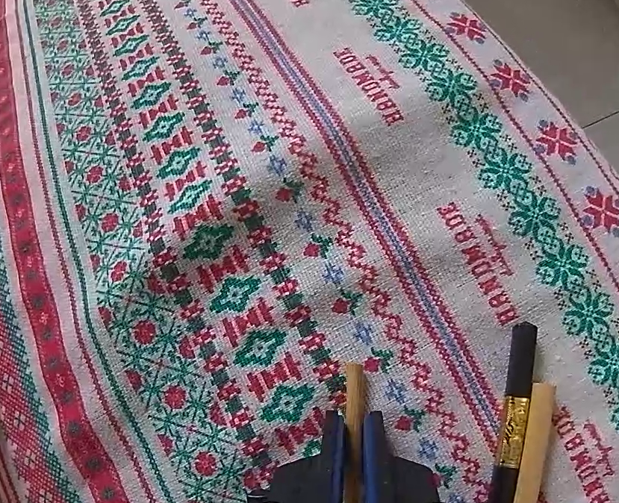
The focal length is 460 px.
**Question:** How far off is the spot at <611, 448> from whoever took this picture? Report lengths in inches.
**Answer:** 4.2 inches.

**Question:** whether the black chopstick at <516, 416> is farther from the viewer than the patterned cloth at <223, 140>
Answer yes or no.
**Answer:** No.

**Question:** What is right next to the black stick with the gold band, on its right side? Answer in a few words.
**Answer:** A light wooden stick

**Question:** distance camera the spot at <402, 439>
Report lengths in inches.
**Answer:** 4.6 inches.

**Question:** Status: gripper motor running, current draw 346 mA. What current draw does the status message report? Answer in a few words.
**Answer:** 346 mA

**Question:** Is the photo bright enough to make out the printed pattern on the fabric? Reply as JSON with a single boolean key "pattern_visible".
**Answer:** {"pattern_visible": true}

**Question:** what is distance of the spot at <207, 84> to the camera
Report lengths in inches.
**Answer:** 6.2 inches.

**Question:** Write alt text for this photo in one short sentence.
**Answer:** A gripper holds a wooden stick over a red, green and white patterned cloth, with a black stick and another wooden one nearby.

